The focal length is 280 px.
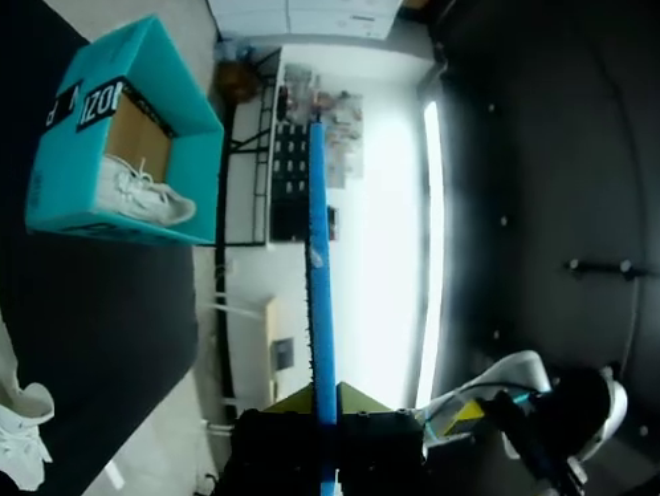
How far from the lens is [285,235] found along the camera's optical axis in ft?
8.78

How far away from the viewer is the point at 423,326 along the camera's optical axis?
316.3cm

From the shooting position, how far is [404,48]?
265.8cm

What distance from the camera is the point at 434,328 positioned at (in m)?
2.71

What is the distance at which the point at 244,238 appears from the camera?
3.04m

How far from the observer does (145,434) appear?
4.109ft

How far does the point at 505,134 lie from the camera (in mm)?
2548

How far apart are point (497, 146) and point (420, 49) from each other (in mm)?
1504

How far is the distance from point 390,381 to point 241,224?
2.57 metres

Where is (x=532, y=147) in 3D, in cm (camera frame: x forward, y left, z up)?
(216.0, -201.7, 107.9)

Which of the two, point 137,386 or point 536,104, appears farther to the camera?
point 536,104

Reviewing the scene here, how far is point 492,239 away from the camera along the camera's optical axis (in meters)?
2.92

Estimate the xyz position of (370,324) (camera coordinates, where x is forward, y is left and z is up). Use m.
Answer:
(3.103, -0.465, -0.870)

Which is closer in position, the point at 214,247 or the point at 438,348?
the point at 438,348

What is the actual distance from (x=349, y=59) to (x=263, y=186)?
74.98 inches

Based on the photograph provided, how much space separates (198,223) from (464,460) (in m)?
4.19

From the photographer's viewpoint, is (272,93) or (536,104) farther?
(272,93)
